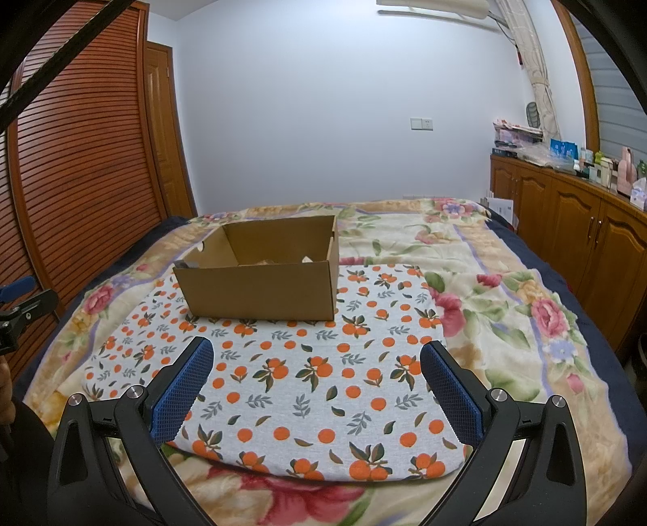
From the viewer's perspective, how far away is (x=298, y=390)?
1.063 feet

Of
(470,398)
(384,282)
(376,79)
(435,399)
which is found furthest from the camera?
(376,79)

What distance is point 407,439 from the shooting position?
23.6 cm

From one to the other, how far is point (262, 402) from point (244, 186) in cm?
195.4

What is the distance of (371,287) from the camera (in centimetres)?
52.9

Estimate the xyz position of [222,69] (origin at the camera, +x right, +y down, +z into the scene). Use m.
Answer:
(-0.774, -1.626, 1.444)

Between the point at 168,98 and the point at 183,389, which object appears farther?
the point at 168,98

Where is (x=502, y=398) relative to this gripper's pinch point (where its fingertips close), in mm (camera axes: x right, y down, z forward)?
(62, 8, -71)

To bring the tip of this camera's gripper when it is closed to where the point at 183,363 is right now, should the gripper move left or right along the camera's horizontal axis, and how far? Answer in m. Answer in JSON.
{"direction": "left", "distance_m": 0.052}

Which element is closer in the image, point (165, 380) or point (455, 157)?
point (165, 380)

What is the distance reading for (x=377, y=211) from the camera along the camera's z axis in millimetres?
1045

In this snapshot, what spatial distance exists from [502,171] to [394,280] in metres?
1.652

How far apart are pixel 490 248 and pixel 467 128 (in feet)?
4.636

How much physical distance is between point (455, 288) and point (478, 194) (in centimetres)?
169.0

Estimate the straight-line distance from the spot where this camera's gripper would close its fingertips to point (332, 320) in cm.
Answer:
32.5

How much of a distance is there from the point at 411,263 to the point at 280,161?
1556 mm

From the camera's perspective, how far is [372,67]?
1.361m

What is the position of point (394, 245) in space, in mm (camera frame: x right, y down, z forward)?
(240, -71, 741)

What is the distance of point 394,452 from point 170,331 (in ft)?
1.556

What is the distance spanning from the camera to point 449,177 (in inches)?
66.17

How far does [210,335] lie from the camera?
1.447 ft

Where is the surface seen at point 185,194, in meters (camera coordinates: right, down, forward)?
(-1.163, -0.654, 1.918)

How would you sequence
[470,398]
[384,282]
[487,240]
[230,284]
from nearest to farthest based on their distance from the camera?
[470,398] → [230,284] → [384,282] → [487,240]

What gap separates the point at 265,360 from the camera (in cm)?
38.0

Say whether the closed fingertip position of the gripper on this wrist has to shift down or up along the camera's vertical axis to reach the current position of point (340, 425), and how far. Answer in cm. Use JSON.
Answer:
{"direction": "down", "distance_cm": 16.2}

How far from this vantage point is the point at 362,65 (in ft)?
4.478

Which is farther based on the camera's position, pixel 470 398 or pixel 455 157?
pixel 455 157
